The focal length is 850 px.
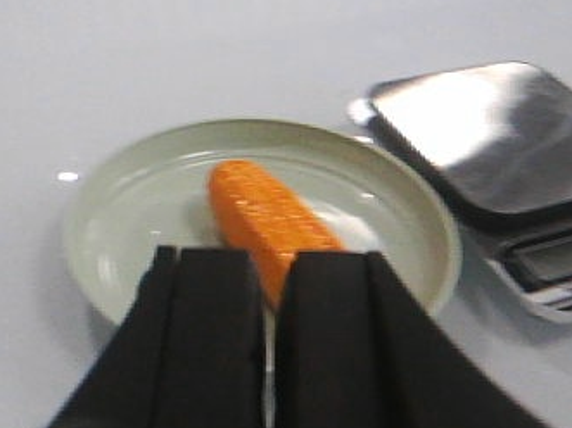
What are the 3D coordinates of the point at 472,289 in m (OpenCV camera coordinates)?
(0.096, 0.038, 0.447)

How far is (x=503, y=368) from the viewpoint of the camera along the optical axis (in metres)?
0.409

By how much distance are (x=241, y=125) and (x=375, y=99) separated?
8.5cm

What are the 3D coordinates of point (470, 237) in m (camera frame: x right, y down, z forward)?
(0.096, 0.012, 0.446)

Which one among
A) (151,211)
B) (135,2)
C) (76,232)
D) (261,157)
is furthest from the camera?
(135,2)

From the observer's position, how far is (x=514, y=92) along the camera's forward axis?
539 millimetres

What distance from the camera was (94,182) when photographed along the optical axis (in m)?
0.453

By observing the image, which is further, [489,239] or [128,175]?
[128,175]

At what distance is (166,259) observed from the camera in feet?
0.357

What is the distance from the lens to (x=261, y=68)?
24.57 inches

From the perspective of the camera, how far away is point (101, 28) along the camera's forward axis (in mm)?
660

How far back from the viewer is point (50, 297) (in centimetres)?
42.3

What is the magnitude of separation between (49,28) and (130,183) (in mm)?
246

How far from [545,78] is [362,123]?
0.426 ft

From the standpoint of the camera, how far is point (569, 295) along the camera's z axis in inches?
16.37

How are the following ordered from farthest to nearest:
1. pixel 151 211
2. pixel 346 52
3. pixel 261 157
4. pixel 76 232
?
pixel 346 52 → pixel 261 157 → pixel 151 211 → pixel 76 232

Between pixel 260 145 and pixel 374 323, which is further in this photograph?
pixel 260 145

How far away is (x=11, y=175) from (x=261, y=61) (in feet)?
0.708

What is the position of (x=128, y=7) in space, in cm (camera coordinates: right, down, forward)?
(-13.2, -17.3, 69.5)

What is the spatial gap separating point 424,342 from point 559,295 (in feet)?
1.129

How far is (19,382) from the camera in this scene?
0.383 metres

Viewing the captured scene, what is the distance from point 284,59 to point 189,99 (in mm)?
93
